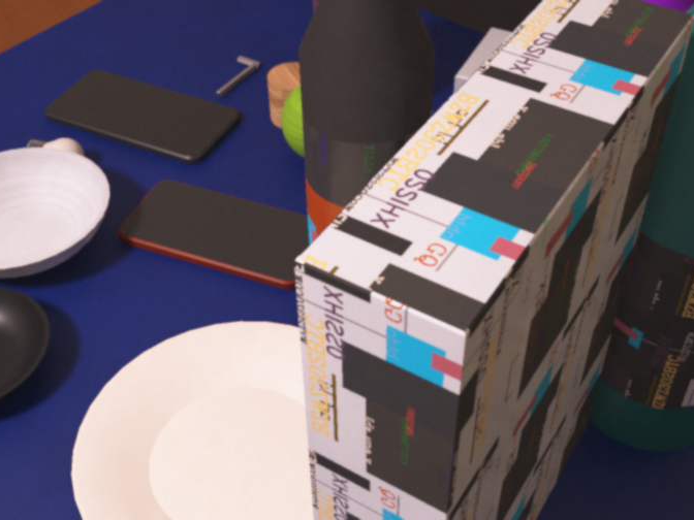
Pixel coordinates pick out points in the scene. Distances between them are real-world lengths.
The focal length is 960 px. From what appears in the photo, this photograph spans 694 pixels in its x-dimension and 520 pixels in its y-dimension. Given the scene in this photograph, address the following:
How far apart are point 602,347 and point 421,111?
162mm

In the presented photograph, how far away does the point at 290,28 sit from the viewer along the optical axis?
90.9cm

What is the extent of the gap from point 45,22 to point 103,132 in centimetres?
187.2

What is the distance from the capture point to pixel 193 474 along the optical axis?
1.807 ft

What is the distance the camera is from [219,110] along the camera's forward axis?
31.49 inches

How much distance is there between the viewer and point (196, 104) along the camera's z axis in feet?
2.65

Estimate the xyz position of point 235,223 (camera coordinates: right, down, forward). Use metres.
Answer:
(-0.081, -0.027, 0.699)

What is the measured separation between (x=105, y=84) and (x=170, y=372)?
34.0cm

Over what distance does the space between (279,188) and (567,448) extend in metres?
0.31

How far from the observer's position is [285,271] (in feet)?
2.17

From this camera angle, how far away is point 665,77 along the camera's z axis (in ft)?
1.23

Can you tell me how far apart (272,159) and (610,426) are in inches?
13.55

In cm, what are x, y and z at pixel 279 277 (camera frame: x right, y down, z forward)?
(-4.6, 1.2, 65.9)

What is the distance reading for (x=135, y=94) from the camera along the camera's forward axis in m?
0.82

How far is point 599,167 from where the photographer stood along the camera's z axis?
331 mm

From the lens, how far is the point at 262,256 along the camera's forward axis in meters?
0.67

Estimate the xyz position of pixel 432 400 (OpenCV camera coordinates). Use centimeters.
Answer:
(2.6, 4.3, 28.9)
